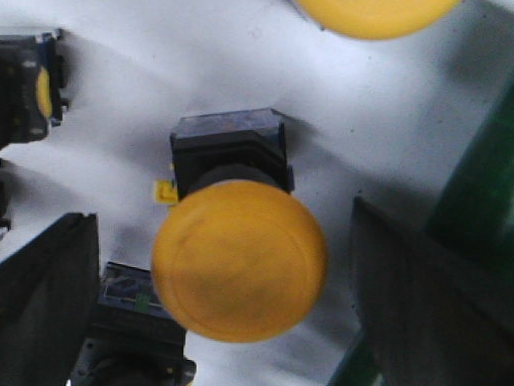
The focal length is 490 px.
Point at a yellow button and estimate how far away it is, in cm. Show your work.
Position in the image: (240, 251)
Opposite edges: (152, 261), (327, 261)
Size in pixels = 327 − 152 = 175 px
Real size ≈ 3.7 cm
Distance = focal length × real size / size in pixels = 490 × 3.7 / 175 = 10.4 cm
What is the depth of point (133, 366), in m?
0.148
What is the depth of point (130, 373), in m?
0.144
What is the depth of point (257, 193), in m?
0.103
